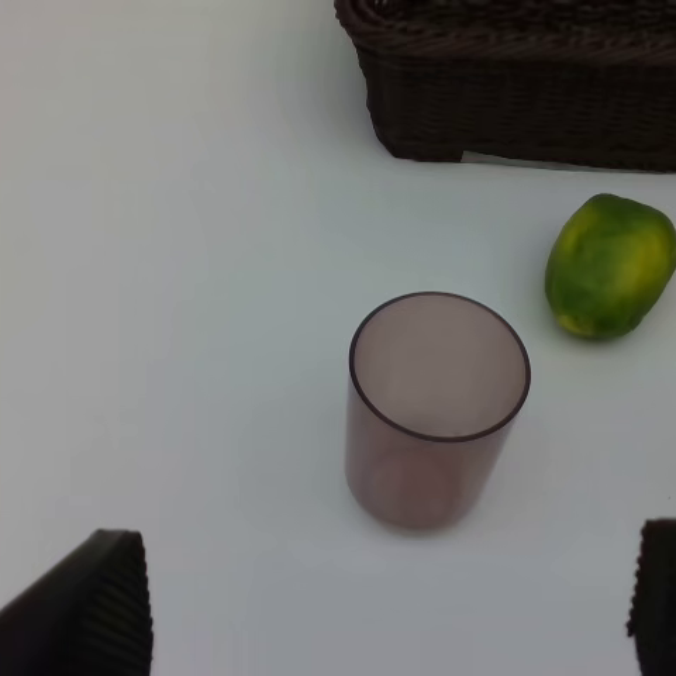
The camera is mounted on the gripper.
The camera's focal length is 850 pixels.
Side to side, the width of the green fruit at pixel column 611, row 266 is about 6 centimetres.
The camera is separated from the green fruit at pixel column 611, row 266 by 43 centimetres.
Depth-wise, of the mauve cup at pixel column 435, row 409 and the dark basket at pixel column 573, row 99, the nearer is the mauve cup.
